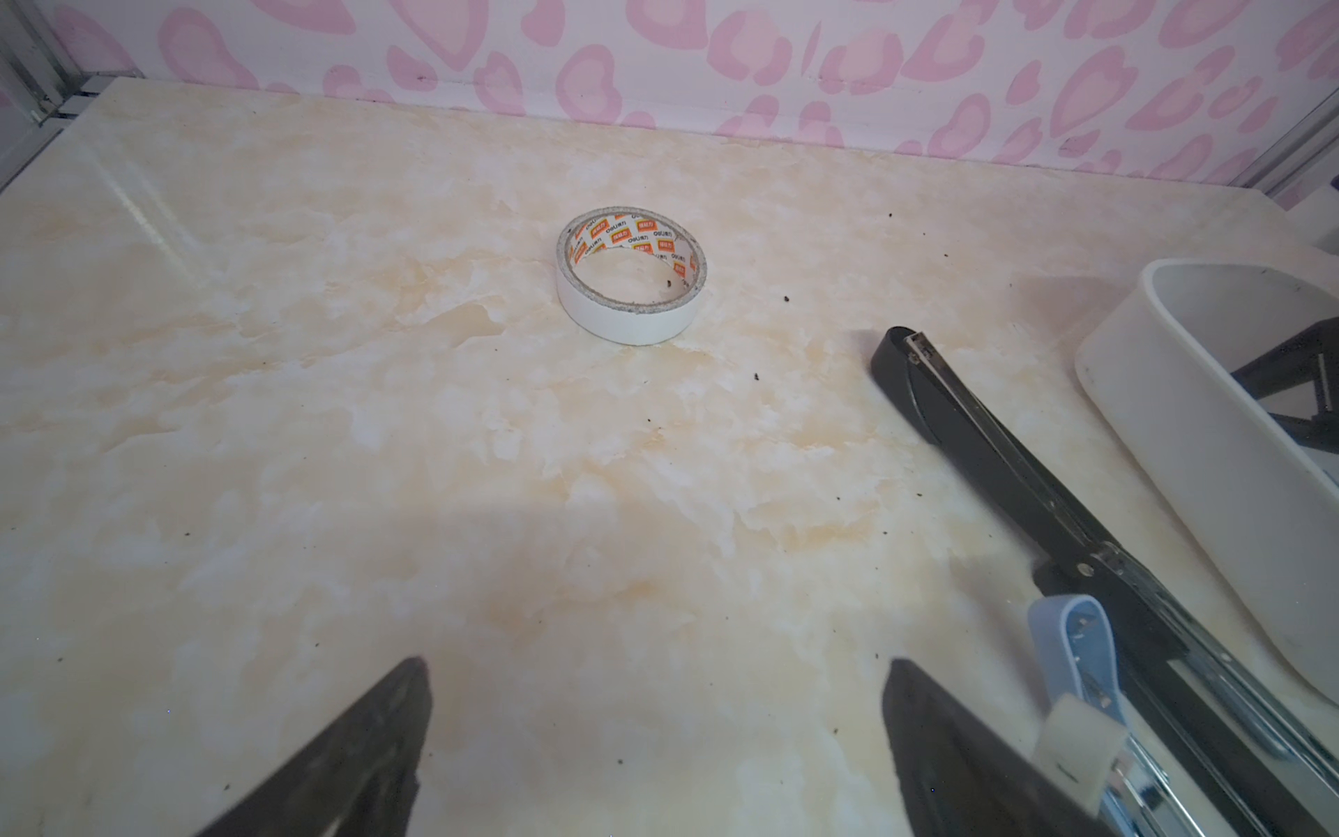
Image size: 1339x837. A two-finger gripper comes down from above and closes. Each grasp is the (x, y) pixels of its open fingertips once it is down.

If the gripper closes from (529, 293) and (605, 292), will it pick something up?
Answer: Yes

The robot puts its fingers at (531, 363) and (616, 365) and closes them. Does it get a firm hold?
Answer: No

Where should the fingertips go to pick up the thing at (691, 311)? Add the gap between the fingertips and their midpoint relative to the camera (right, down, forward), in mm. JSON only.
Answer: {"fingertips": [[669, 288], [716, 296]], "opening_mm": 30, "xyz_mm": [26, -75, 300]}

